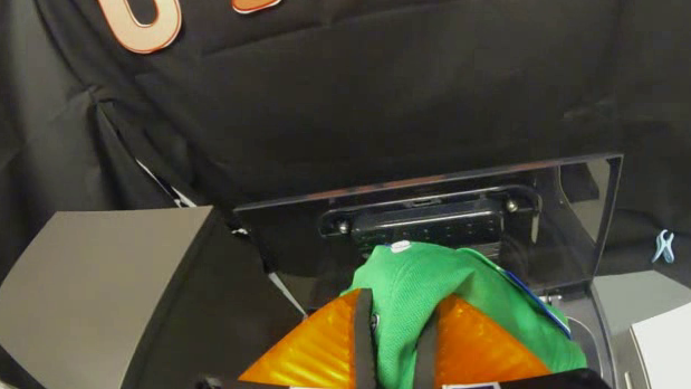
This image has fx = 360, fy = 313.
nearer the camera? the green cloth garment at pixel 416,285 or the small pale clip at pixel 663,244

green cloth garment

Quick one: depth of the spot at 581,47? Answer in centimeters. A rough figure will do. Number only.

56

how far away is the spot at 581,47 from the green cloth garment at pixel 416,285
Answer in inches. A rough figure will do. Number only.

29

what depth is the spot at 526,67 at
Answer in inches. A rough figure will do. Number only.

24

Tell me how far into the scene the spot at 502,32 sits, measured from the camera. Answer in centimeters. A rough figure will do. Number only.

58

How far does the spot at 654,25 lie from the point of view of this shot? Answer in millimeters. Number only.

463

